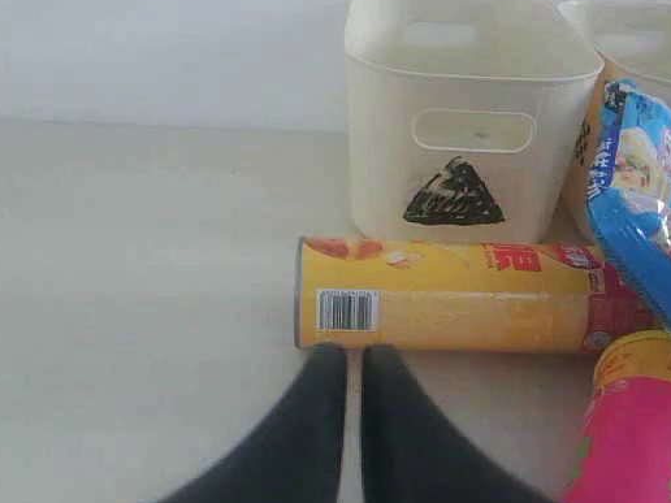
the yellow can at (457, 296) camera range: 33.6 centimetres
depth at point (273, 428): 8.5 centimetres
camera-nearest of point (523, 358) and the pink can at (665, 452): the pink can at (665, 452)
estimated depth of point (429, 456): 7.5 centimetres
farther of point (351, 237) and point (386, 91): point (351, 237)
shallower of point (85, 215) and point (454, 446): point (454, 446)
